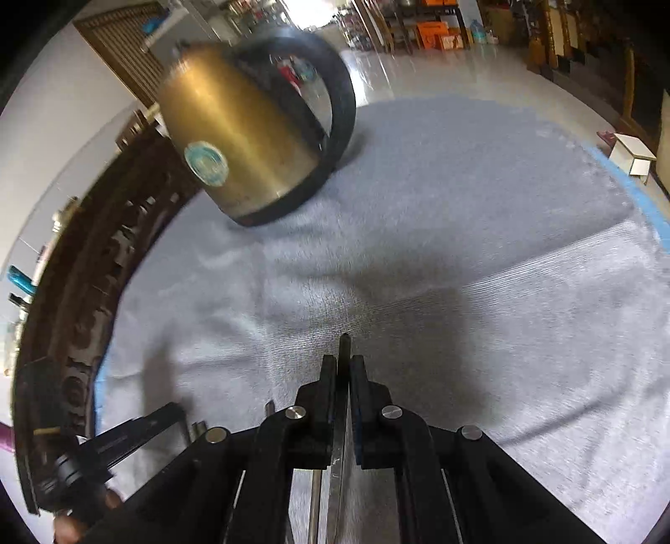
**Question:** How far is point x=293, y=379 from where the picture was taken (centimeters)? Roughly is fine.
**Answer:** 18cm

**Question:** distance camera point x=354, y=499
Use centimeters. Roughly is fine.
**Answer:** 13cm

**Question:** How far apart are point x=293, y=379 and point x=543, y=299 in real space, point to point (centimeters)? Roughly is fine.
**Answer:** 19cm

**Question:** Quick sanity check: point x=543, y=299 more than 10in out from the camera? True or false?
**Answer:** false

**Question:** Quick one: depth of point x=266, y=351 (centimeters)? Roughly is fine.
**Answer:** 20cm

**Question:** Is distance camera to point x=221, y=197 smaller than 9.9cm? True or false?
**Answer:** false

